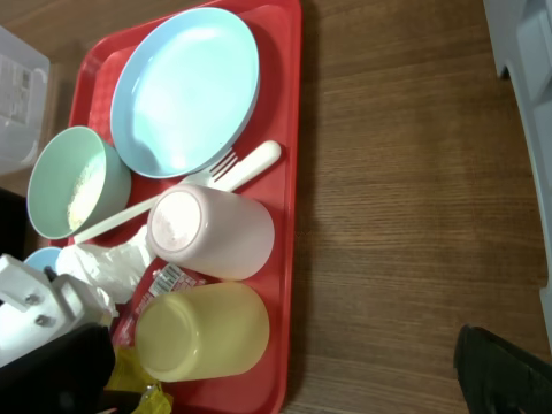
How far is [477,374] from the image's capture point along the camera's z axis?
0.277ft

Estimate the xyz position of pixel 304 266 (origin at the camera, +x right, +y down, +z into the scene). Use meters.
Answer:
(0.023, 0.048, 0.305)

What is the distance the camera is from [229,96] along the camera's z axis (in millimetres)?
370

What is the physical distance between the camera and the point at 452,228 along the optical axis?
10.37 inches

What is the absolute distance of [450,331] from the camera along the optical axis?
250mm

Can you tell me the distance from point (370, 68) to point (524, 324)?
22.6cm

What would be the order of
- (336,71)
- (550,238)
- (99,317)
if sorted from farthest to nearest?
(336,71) → (99,317) → (550,238)

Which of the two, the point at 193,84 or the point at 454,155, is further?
the point at 193,84

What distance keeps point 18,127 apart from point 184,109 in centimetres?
23.8

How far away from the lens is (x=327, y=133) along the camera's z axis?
32.2cm

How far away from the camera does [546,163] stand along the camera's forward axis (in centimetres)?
19.9

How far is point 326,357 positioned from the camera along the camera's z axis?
11.11 inches

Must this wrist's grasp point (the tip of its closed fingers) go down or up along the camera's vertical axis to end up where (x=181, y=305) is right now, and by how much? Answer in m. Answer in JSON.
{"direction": "down", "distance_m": 0.029}

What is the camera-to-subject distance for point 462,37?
0.29 meters

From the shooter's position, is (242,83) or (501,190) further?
(242,83)

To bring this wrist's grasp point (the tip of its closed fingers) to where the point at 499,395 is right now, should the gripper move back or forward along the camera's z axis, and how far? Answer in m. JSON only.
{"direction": "back", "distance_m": 0.017}

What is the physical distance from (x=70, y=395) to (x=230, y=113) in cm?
31.3

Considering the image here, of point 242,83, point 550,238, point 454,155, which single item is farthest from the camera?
point 242,83

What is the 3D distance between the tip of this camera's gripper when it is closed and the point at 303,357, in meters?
0.21

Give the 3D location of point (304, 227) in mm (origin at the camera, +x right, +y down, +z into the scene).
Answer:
(24, 17, 312)

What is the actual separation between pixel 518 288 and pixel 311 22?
0.29 meters

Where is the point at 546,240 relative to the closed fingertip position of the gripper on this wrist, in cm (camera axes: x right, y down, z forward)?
(15.3, -1.5, 11.3)

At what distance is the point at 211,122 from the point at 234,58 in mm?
70

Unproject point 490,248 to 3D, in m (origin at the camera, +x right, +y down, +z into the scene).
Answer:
(0.147, 0.029, 0.250)

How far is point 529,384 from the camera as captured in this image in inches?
2.65

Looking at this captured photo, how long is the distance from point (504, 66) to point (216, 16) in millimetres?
272

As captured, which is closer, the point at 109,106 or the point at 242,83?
the point at 242,83
